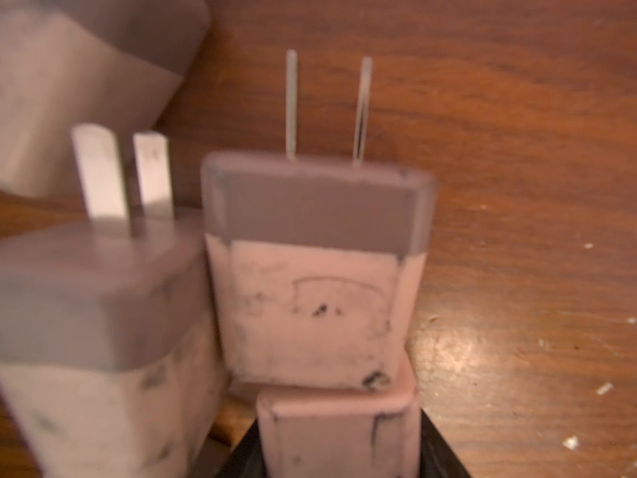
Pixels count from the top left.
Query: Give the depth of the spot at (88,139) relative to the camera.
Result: 4.9 cm
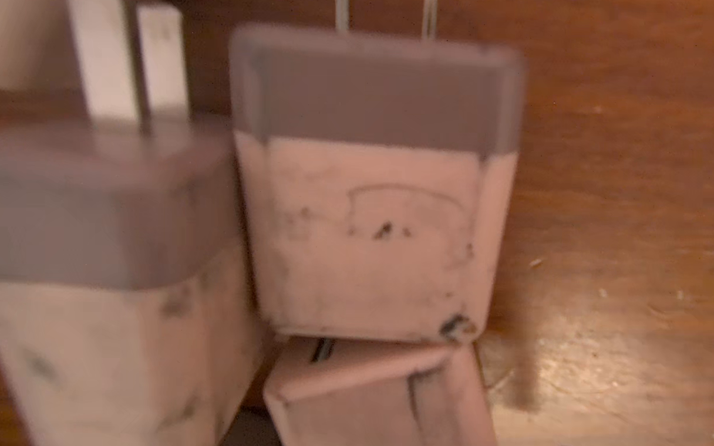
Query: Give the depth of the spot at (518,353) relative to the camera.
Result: 8.8 cm
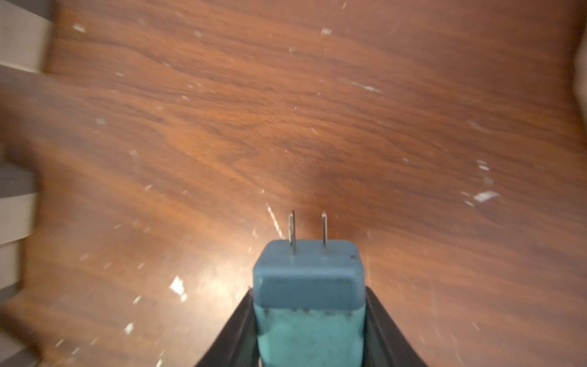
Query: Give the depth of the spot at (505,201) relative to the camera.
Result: 11.3 cm
